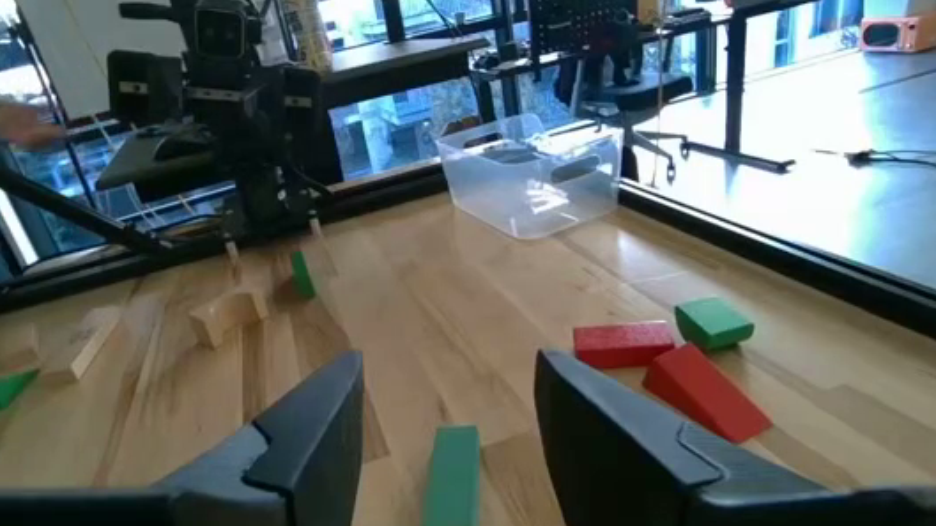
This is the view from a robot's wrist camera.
[request] Which of the two gets the larger horizontal pixel coordinate, the green block seen at (452, 486) or the red block seen at (683, 379)?
[reply] The red block
[request] If the arm adds an item to the right end of the row formed by the green block seen at (452, 486) and the red block seen at (683, 379), which one does it go next to, the red block seen at (683, 379) or the green block seen at (452, 486)?
[reply] The red block
